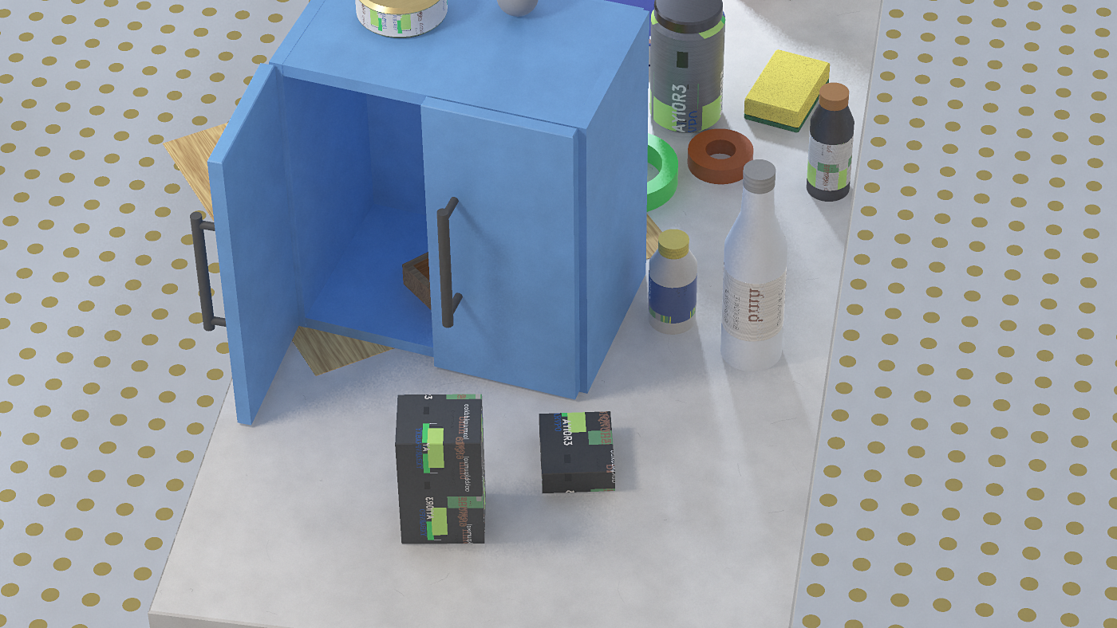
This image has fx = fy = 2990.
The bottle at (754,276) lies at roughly 2.8 m from the camera.
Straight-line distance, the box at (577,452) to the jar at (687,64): 0.5 m.
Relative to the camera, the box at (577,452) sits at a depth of 2.8 m.
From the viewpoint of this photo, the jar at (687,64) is 3.1 m away.
